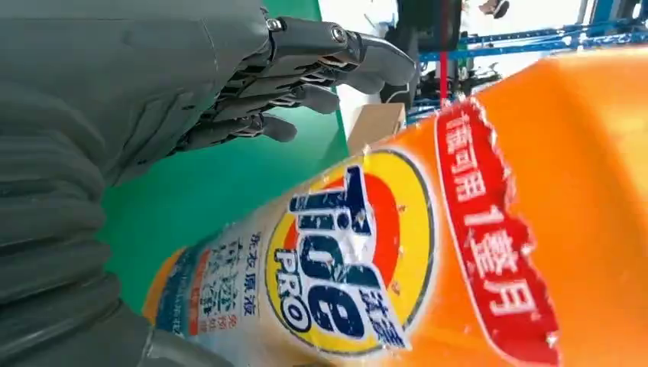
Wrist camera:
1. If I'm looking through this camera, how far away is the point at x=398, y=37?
116.6cm
